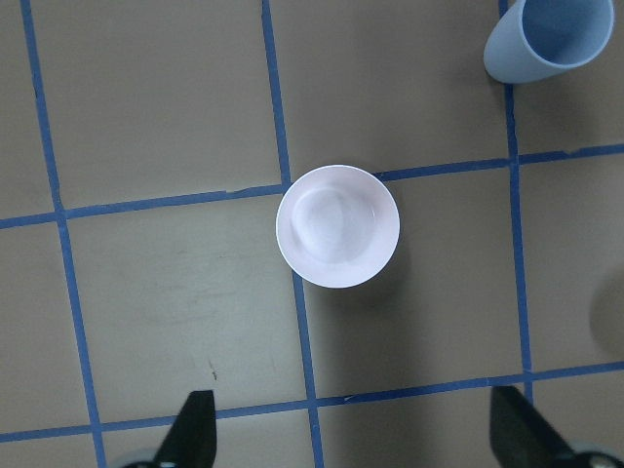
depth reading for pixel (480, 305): 19.4 in
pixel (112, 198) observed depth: 18.7 in
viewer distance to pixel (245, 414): 19.8 in
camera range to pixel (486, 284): 19.3 in
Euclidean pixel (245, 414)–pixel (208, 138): 11.9 in
